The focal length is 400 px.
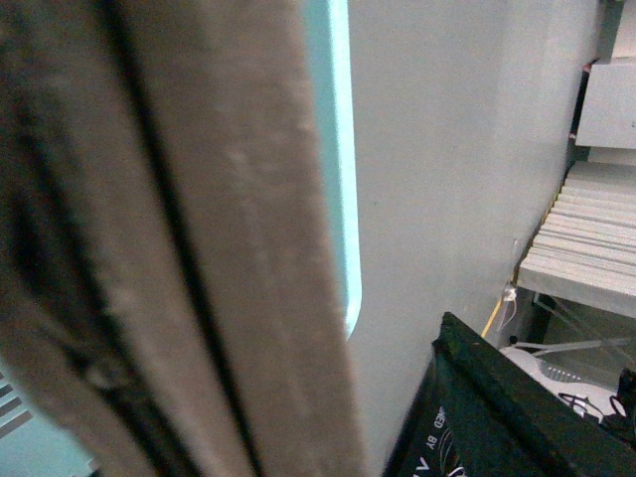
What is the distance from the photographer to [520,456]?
0.06 meters

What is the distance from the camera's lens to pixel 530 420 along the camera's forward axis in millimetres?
68

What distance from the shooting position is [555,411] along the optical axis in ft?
0.22

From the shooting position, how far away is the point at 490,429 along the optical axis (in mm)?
71

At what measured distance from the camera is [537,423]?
0.228 feet
